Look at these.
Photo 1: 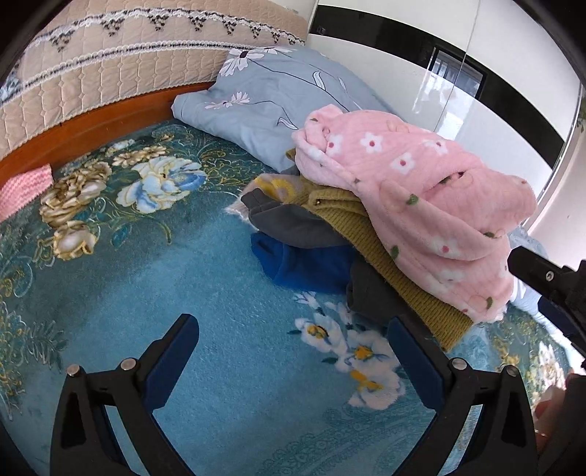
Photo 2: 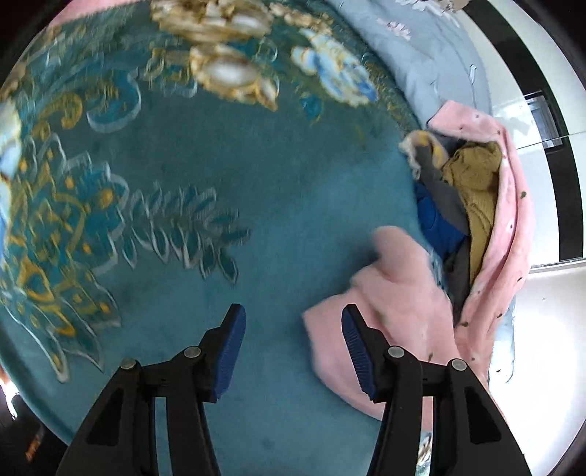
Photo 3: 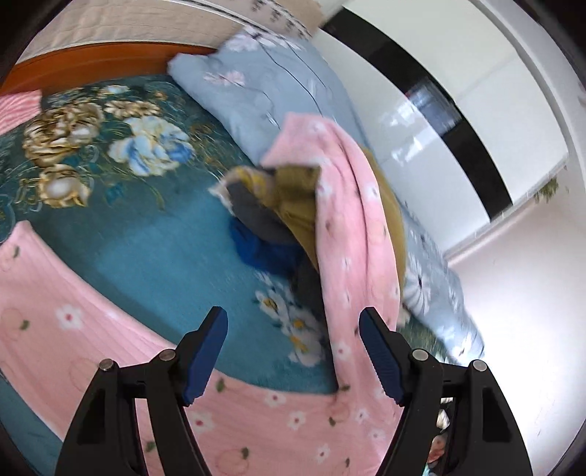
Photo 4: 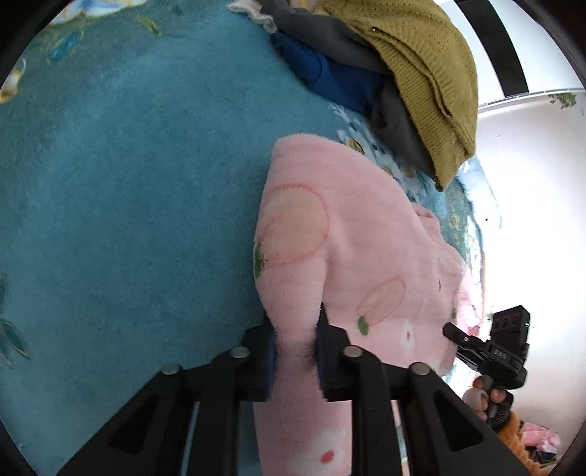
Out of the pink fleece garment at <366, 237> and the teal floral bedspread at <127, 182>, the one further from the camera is the pink fleece garment.
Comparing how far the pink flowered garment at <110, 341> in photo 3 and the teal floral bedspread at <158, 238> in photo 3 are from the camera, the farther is the teal floral bedspread.
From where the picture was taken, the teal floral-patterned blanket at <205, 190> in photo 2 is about 16.2 centimetres away.
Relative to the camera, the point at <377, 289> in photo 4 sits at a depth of 14.7 centimetres.
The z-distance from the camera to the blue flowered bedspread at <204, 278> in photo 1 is 27.4 centimetres.
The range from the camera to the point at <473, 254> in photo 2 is 31.3 centimetres.
